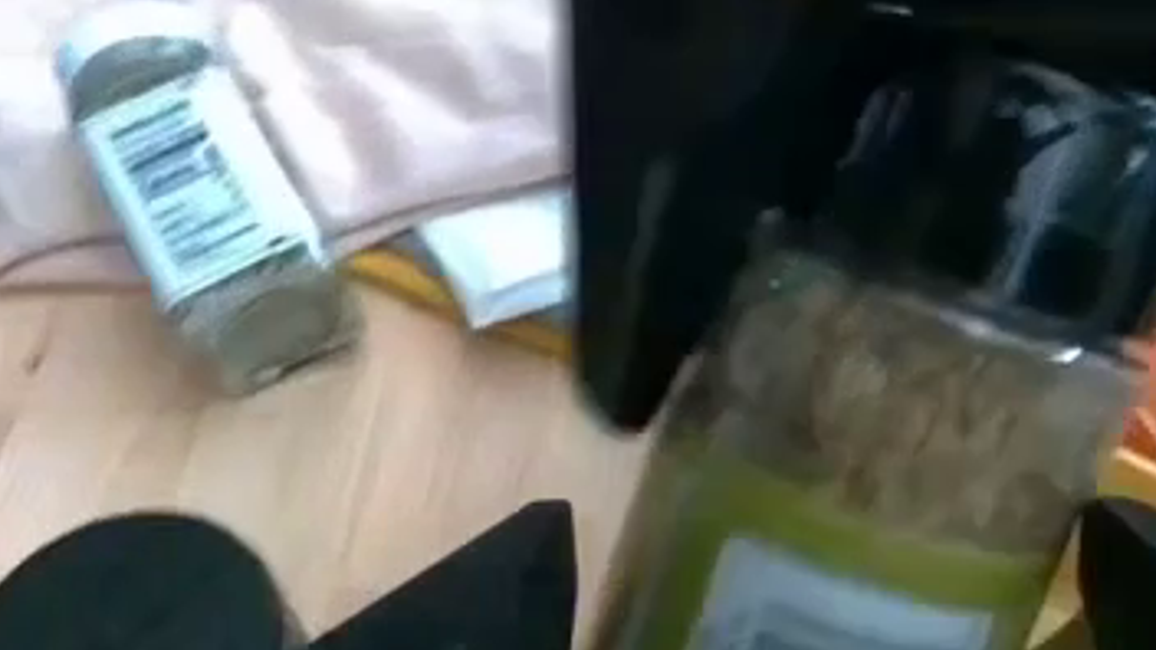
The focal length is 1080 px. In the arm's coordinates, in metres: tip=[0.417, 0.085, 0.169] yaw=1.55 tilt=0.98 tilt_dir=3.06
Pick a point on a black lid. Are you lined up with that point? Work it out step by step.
Black lid: at (1075, 198)
Going straight down, the gripper lands at: (829, 553)
Gap right in the image ≈ 0.014 m
Gap up in the image ≈ 0.014 m
Image right, in the arm's axes = (cos(yaw), sin(yaw)) = (cos(1.55), sin(1.55)) = (0.021, 1.000)
Image up, in the arm's axes = (-sin(yaw), cos(yaw)) = (-1.000, 0.021)
Move = gap right × image right + gap up × image up = 0.014 × (0.021, 1.000) + 0.014 × (-1.000, 0.021) = (-0.014, 0.014) m
Goal = tip + move = (0.417, 0.085) + (-0.014, 0.014) = (0.403, 0.099) m
Distance to move = √((-0.014)² + 0.014²) = 0.01980 m
Lined up (within 0.02 m)? 0.01980 < 0.02, so yes
